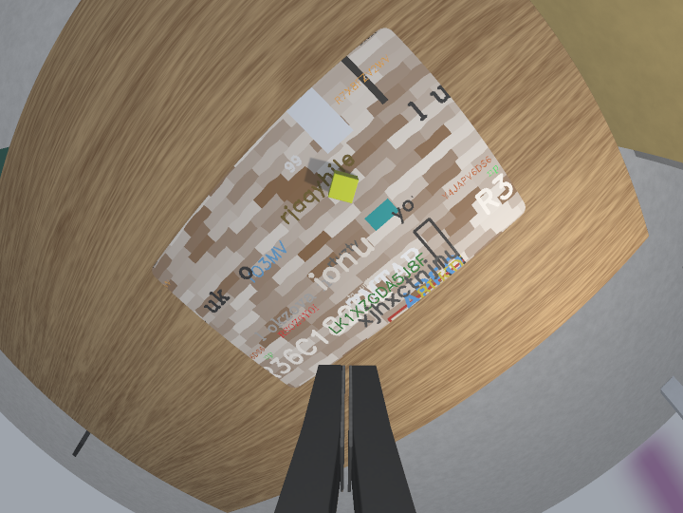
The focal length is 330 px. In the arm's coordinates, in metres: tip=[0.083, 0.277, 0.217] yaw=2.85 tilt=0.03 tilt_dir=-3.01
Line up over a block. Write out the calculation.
Block: at (342, 186)
Spot straight below the gripper: (341, 195)
Error right in the image ≈ 0.002 m
Error up in the image ≈ 0.008 m
Image right, in the arm's axes = (cos(yaw), sin(yaw)) = (cos(2.85), sin(2.85)) = (-0.958, 0.287)
Image up, in the arm's axes = (-sin(yaw), cos(yaw)) = (-0.287, -0.958)
Move = error right × image right + error up × image up = 0.002 × (-0.958, 0.287) + 0.008 × (-0.287, -0.958) = (-0.004, -0.007) m
New position = tip + move = (0.083, 0.277) + (-0.004, -0.007) = (0.079, 0.270) m
Distance to move = √((-0.004)² + (-0.007)²) = 0.008 m
Lined up to begin with (within 0.02 m)? 0.008 < 0.02, so yes
